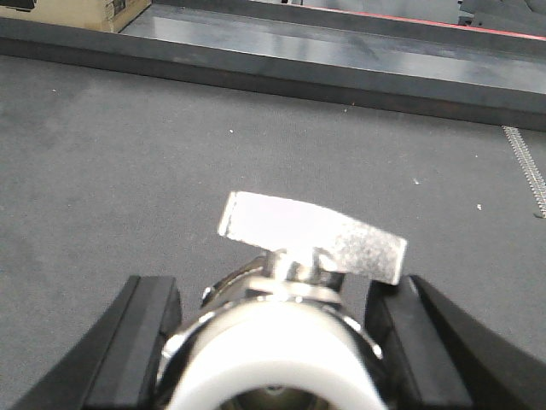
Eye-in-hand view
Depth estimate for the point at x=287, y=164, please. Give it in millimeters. approx. 688 millimeters
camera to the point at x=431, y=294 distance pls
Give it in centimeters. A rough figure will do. approx. 10 centimeters
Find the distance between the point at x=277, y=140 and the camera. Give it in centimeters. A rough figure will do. approx. 73 centimeters
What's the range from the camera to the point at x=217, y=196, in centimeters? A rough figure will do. approx. 63 centimeters
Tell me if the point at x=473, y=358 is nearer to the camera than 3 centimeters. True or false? false
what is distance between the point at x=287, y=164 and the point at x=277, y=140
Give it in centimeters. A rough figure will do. approx. 6 centimeters
